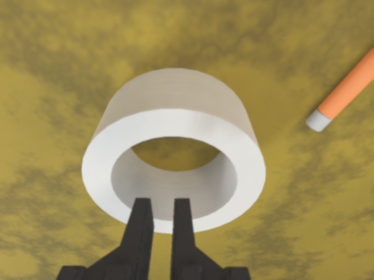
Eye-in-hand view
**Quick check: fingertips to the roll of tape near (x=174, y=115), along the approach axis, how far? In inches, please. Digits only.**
1.3

